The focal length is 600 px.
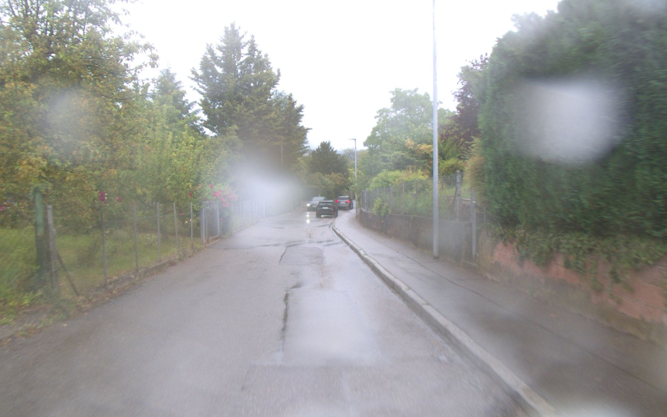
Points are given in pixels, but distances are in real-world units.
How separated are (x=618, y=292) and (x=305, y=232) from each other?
22163 millimetres

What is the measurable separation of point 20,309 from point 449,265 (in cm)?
834

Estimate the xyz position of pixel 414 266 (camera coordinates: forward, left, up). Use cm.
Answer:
(1290, -174, -119)

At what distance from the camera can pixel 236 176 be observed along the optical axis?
125ft

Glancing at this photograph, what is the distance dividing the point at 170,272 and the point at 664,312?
1006 cm

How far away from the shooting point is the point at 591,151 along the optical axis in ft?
21.2

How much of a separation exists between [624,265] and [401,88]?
6263 centimetres

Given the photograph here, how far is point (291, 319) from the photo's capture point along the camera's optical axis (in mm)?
7922

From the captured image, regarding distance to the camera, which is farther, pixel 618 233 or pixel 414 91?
pixel 414 91

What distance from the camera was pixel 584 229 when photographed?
7.33m

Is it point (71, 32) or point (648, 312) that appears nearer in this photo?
point (648, 312)

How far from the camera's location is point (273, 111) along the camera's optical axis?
5898cm

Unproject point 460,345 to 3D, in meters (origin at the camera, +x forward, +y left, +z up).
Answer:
(6.49, -1.36, -1.41)

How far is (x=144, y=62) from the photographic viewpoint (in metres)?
9.20

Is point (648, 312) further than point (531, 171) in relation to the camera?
No

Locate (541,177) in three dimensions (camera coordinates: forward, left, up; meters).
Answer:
(7.88, -2.73, 0.39)

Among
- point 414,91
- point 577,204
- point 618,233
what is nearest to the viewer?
point 618,233

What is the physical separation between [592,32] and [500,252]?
5515 mm

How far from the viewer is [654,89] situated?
5249 millimetres

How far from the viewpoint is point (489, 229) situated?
438 inches

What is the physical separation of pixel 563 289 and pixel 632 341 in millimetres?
2109

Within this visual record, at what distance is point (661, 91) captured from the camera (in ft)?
17.1

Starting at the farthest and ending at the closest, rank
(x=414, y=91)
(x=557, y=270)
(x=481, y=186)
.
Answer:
(x=414, y=91) > (x=481, y=186) > (x=557, y=270)
